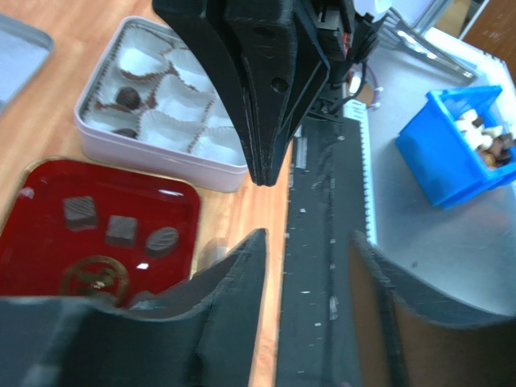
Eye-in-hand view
**Keeping the camera still, which direction would the red tray at (x=48, y=261) have to move to be centred left-to-right in the image? Answer left or right.**
right

**Seen from the wrist camera, is moving the blue bin at (x=452, y=173) toward the chocolate at (x=79, y=206) a move to the right or to the left?**
left

**Which way does the blue bin at (x=452, y=173) have to go in the picture to reach the red tray at (x=48, y=261)? Up or down?**
down

